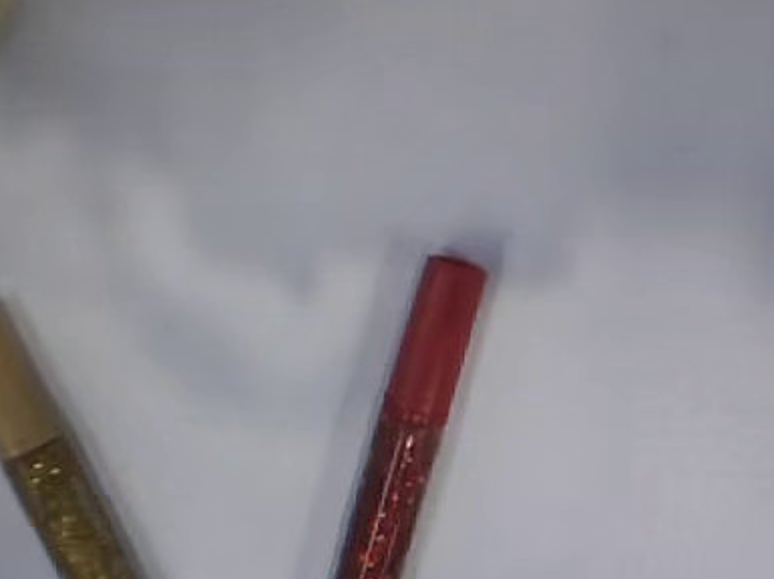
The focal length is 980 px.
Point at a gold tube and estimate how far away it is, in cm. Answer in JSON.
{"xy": [65, 507], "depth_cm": 21.6}
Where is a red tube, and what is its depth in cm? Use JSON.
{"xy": [391, 515], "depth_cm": 20.4}
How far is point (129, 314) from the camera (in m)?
0.214
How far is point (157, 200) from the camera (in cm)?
20.6
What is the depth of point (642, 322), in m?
0.197
